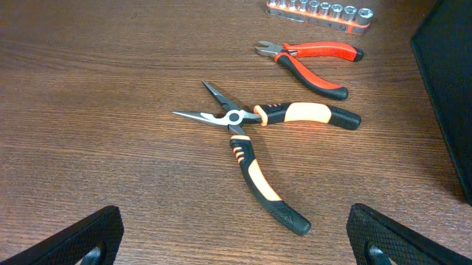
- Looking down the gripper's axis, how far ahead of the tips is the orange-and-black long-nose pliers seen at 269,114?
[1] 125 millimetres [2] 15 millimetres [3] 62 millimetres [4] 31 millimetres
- [1] 125 millimetres
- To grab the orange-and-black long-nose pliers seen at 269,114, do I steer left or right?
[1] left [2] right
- [2] right
